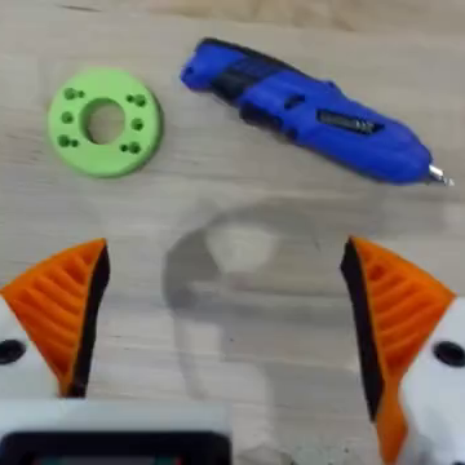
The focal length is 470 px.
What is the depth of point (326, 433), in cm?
39.2
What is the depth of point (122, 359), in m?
0.397
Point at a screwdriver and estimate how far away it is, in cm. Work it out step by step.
Position in the image: (287, 102)
Opposite edges: (192, 58), (443, 171)
Size in the image = √((443 - 192)² + (171 - 58)²) = 275 px
Physical size ≈ 22.2 cm
Depth = focal length · physical size / size in the image = 470 · 22.2 / 275 = 37.9 cm
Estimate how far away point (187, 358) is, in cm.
39.5
